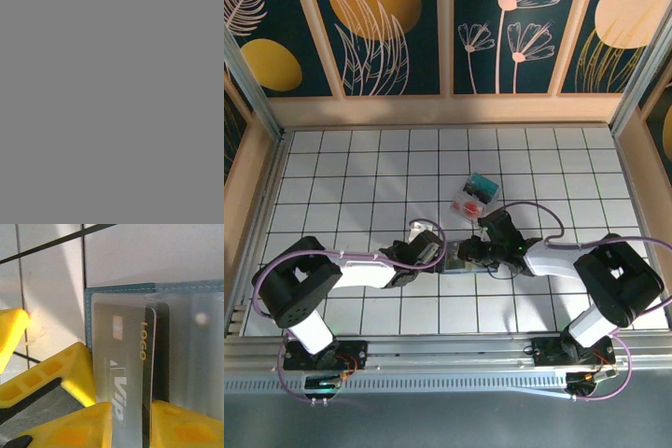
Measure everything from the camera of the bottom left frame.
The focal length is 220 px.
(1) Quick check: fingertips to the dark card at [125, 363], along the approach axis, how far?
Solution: 0.017 m.
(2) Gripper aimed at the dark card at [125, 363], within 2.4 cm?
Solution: Yes.
